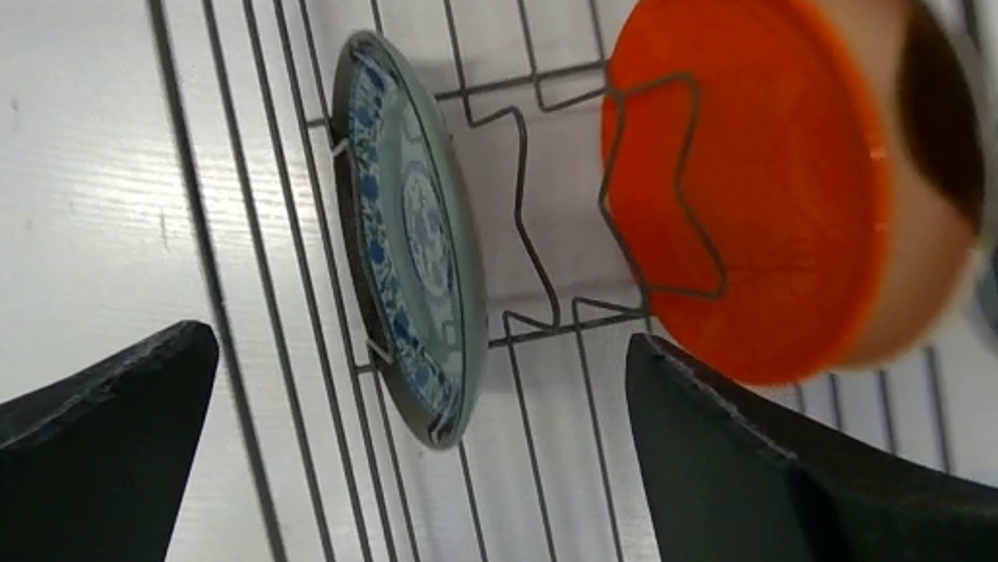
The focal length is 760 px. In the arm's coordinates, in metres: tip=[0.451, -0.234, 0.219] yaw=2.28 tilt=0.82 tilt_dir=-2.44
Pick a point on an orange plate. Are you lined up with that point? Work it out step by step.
Orange plate: pixel (787, 177)
Spot straight below the gripper: (432, 270)
Offset right in the image ≈ 0.112 m
Offset up in the image ≈ 0.037 m
Image right, in the arm's axes = (cos(yaw), sin(yaw)) = (cos(2.28), sin(2.28)) = (-0.651, 0.759)
Image up, in the arm's axes = (-sin(yaw), cos(yaw)) = (-0.759, -0.651)
Move = offset right × image right + offset up × image up = 0.112 × (-0.651, 0.759) + 0.037 × (-0.759, -0.651) = (-0.101, 0.061) m
Goal = tip + move = (0.451, -0.234) + (-0.101, 0.061) = (0.350, -0.173) m
Distance to move = √((-0.101)² + 0.061²) = 0.118 m
Lined up (within 0.02 m)? 0.118 ≥ 0.02, so no
